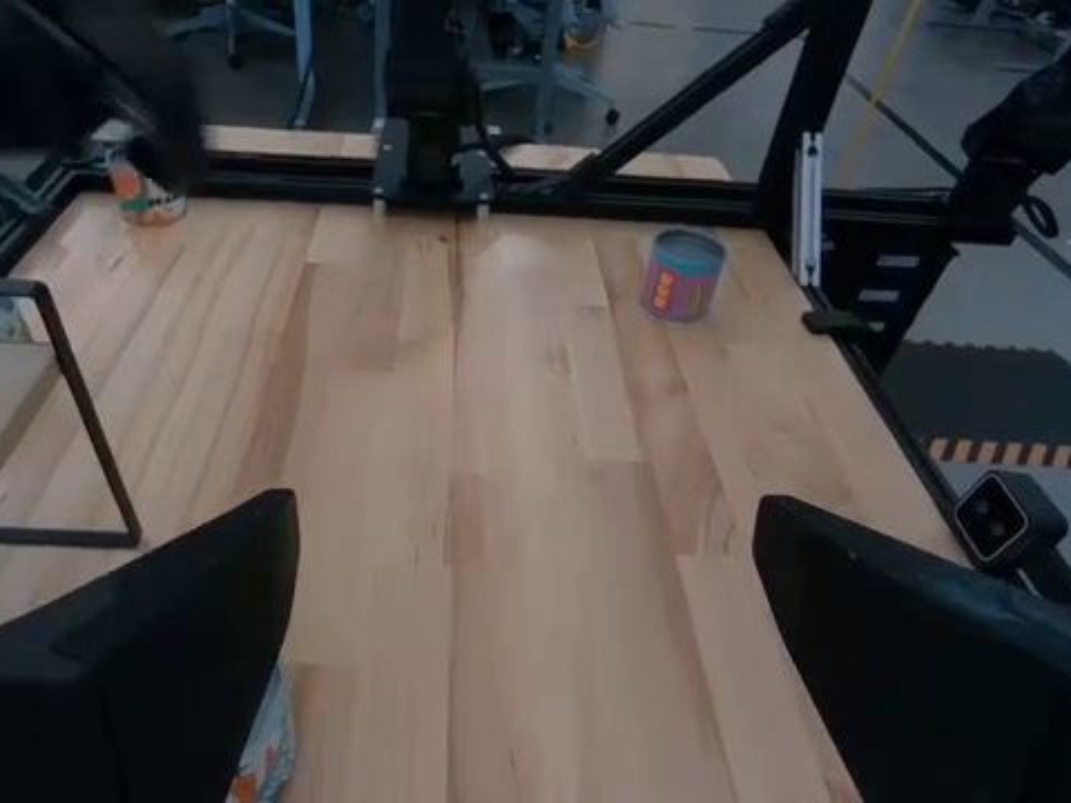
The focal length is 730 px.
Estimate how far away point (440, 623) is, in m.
0.401
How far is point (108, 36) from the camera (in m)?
0.200
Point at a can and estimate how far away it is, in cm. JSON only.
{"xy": [688, 255], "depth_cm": 62.3}
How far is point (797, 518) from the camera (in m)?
0.098
